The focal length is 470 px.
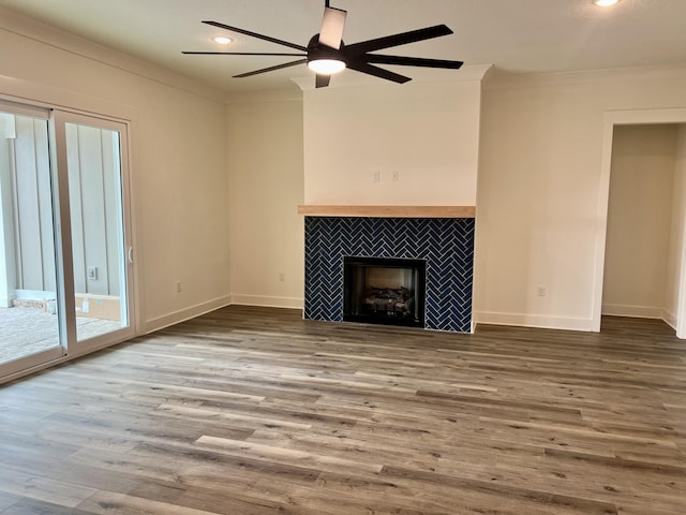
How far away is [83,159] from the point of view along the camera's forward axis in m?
4.18

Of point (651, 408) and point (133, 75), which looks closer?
point (651, 408)

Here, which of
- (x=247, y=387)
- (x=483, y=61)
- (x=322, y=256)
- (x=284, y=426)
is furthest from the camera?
(x=322, y=256)

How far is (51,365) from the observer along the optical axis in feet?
12.6

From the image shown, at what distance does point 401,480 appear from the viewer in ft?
7.55

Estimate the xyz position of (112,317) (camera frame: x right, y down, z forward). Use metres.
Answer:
(-2.22, 0.57, 4.55)

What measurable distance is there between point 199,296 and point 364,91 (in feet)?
10.1

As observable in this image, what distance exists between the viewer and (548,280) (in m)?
5.22

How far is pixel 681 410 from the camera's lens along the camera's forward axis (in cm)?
310

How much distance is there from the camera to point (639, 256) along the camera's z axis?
5.57 meters

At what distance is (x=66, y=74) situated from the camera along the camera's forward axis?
3887 millimetres

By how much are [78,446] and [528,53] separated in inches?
180

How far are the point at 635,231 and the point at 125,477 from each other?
572 centimetres

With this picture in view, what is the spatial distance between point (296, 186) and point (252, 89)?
1.28 m

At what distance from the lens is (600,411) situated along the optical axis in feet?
10.1

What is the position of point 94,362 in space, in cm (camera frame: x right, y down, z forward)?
(-210, 88, 399)

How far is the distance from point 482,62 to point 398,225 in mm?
1816

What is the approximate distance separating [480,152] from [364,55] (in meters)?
3.05

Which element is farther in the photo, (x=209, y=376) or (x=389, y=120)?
(x=389, y=120)

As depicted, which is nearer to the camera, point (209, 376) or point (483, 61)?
point (209, 376)

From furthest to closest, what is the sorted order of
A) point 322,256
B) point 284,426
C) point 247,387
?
point 322,256 → point 247,387 → point 284,426

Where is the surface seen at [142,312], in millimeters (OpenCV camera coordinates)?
(-2052, 564, 4820)

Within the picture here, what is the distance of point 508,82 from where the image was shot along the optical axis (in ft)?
16.7
